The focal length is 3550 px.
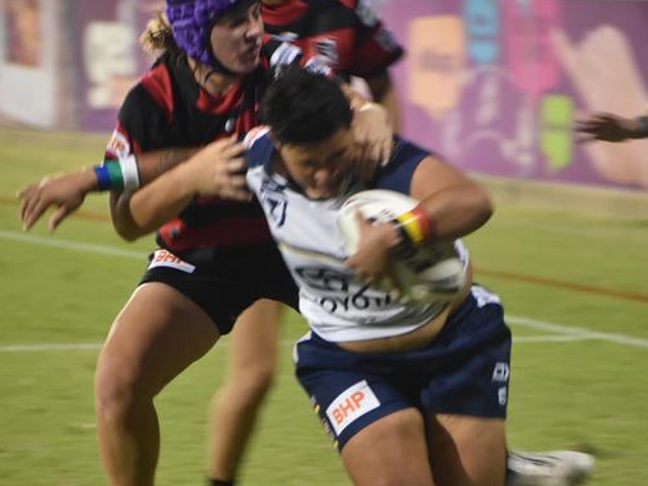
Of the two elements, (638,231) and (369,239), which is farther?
(638,231)

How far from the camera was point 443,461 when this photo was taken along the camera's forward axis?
10.4 metres

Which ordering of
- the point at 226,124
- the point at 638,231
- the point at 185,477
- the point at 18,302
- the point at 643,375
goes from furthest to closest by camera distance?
the point at 638,231, the point at 18,302, the point at 643,375, the point at 185,477, the point at 226,124

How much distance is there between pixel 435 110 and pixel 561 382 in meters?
13.2

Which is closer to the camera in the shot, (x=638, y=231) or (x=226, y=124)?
(x=226, y=124)

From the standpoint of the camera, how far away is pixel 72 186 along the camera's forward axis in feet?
34.4

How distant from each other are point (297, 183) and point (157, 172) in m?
0.98

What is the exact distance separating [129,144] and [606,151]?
1717 centimetres

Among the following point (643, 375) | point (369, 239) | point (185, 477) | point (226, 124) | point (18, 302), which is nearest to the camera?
point (369, 239)

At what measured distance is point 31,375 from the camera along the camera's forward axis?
17.6 metres

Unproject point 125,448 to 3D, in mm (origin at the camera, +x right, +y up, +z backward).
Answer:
(-642, -665, -11479)

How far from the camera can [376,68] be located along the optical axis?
560 inches

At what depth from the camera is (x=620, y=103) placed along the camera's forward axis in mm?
27970

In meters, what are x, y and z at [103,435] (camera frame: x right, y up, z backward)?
(-0.71, -0.62, -11.49)

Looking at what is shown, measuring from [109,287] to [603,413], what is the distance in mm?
6688

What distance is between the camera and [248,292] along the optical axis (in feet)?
39.2

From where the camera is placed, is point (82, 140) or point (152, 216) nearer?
point (152, 216)

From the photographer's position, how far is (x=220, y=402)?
12.7 m

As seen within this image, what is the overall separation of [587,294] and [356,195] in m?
12.3

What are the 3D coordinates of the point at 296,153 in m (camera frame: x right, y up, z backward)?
(-0.08, 0.25, -9.84)

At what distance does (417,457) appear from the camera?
10108mm

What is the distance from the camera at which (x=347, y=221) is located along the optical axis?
975cm

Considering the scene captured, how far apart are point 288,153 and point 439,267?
55 centimetres
